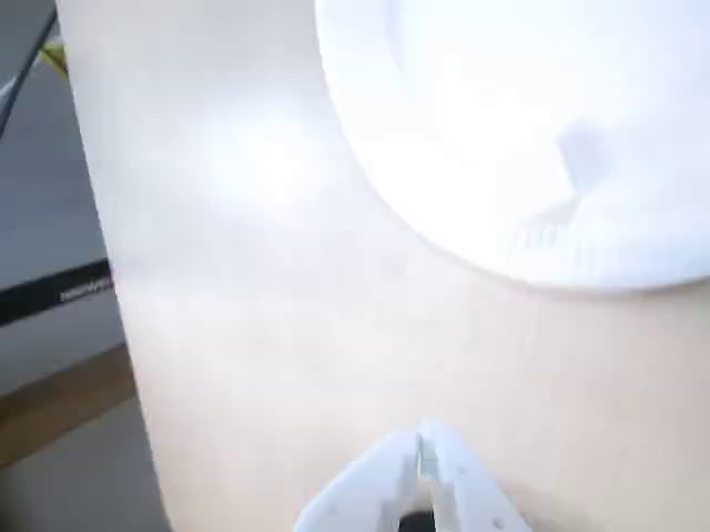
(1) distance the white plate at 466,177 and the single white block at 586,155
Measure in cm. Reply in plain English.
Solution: I get 4.5 cm.
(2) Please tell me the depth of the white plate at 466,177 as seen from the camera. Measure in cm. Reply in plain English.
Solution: Looks like 21.2 cm.
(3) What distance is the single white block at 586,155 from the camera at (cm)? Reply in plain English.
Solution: The depth is 18.7 cm.
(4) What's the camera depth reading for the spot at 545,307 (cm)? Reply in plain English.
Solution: Depth: 21.3 cm.
